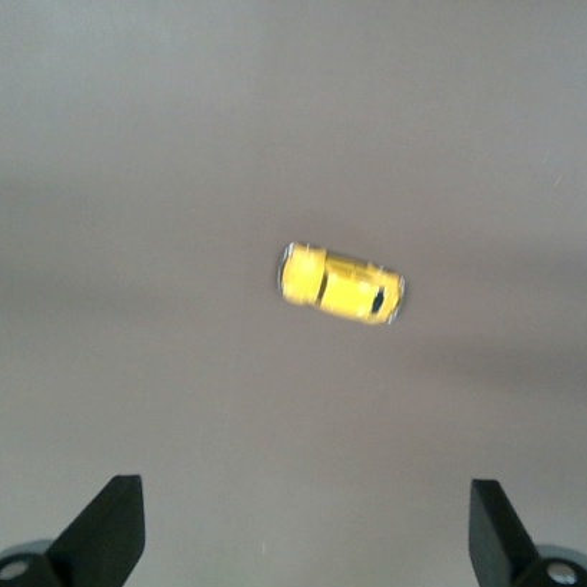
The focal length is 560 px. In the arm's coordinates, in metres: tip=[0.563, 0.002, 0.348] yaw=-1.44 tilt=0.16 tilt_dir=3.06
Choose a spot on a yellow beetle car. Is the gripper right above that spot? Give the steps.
Yellow beetle car: at (333, 283)
Where the gripper would land: (344, 250)
Gap right in the image ≈ -0.009 m
Gap up in the image ≈ -0.023 m
Image right, in the arm's axes = (cos(yaw), sin(yaw)) = (cos(-1.44), sin(-1.44)) = (0.130, -0.991)
Image up, in the arm's axes = (-sin(yaw), cos(yaw)) = (0.991, 0.130)
Move = gap right × image right + gap up × image up = -0.009 × (0.130, -0.991) + (-0.023) × (0.991, 0.130) = (-0.024, 0.006) m
Goal = tip + move = (0.563, 0.002) + (-0.024, 0.006) = (0.539, 0.008) m
Length of the move = √((-0.024)² + 0.006²) = 0.025 m
Lined up (within 0.02 m)? 0.025 ≥ 0.02, so no
